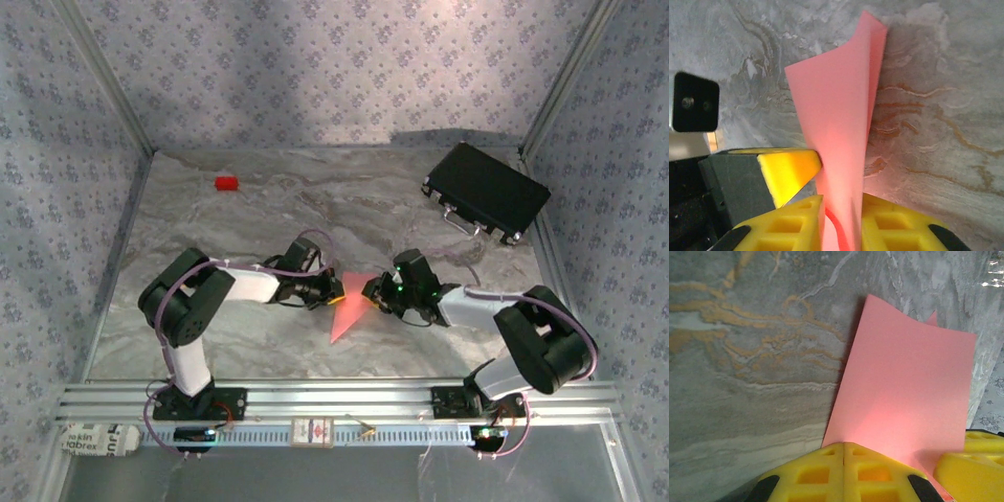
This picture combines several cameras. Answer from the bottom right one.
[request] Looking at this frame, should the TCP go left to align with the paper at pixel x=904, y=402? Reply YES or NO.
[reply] NO
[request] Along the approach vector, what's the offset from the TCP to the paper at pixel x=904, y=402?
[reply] 2.2 cm
